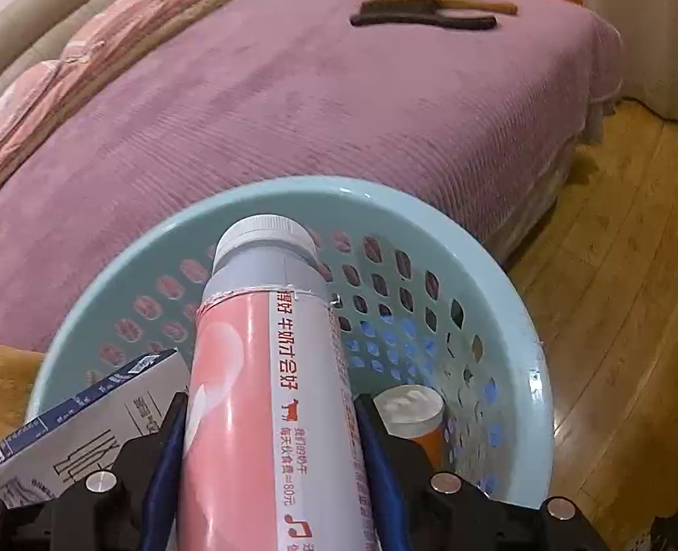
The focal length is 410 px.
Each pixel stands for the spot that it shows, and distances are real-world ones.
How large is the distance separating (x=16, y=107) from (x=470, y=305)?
166.7cm

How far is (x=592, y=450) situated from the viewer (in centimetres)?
65.0

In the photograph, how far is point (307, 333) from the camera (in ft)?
0.37

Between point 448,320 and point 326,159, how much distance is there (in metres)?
0.35

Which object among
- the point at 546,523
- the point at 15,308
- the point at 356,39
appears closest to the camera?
the point at 546,523

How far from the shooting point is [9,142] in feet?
3.45

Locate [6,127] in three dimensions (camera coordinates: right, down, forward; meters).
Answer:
(-1.188, -0.595, 1.047)

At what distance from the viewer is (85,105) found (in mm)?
1158

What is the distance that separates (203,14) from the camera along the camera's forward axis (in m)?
1.30

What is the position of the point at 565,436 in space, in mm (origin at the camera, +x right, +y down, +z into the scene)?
(477, 309, 686)

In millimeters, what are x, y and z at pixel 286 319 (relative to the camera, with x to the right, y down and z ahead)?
(-15, 12, 113)

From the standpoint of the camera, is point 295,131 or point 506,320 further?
point 295,131

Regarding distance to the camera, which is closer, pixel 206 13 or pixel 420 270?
pixel 420 270

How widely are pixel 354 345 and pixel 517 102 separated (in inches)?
18.35

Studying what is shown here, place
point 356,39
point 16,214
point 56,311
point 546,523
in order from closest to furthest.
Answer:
point 546,523
point 56,311
point 356,39
point 16,214

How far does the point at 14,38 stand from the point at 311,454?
2.20 metres

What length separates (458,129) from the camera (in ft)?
1.63

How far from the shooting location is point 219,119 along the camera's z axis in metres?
0.66

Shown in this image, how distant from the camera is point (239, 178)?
20.93 inches

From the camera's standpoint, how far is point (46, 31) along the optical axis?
4.234ft

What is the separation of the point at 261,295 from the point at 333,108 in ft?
1.69

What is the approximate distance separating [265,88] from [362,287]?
0.57 m
